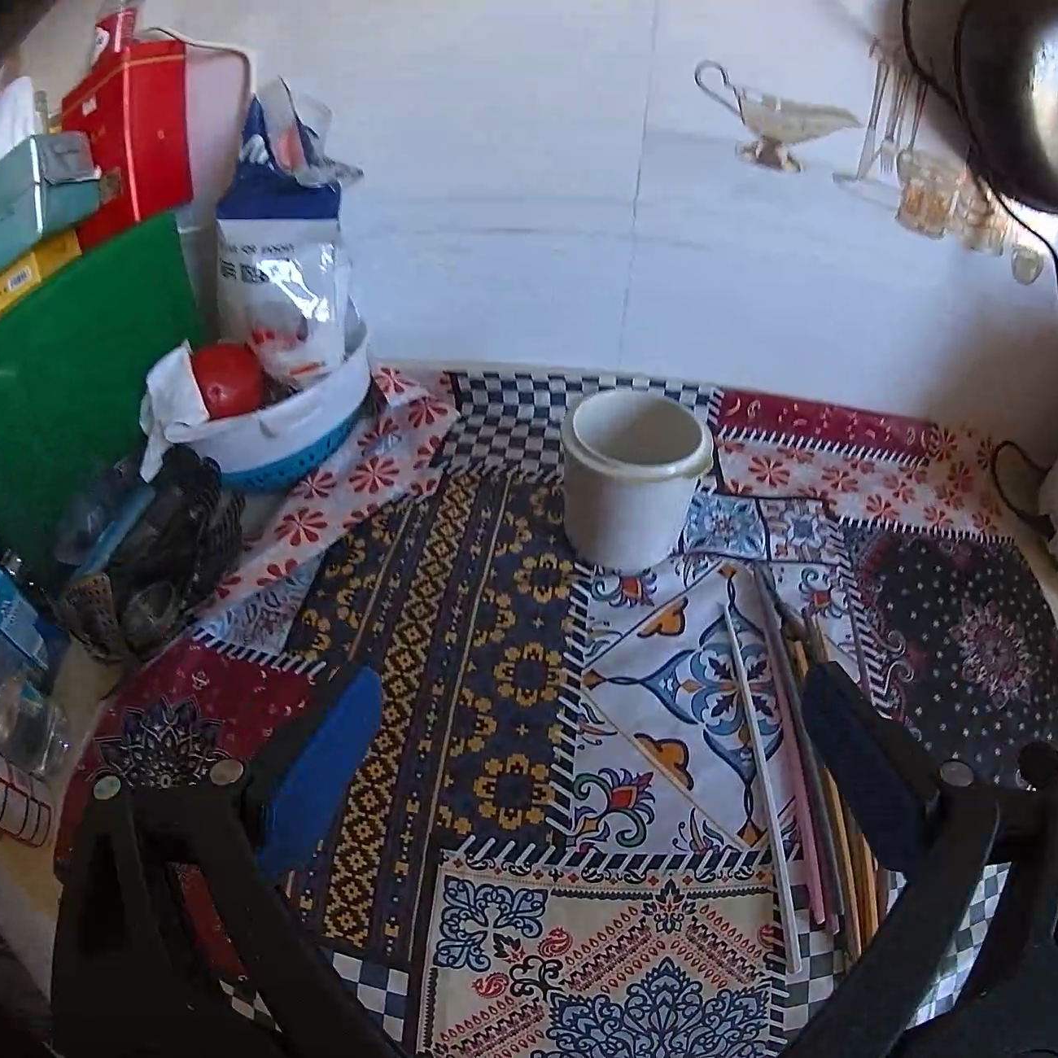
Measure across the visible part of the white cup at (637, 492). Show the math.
True size ≈ 12.2 cm
Endpoints: (637, 391), (637, 573)
Size in pixels = 573 - 391 = 182 px
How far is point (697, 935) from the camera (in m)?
0.18
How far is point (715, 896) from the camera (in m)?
0.20
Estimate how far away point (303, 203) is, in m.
0.23
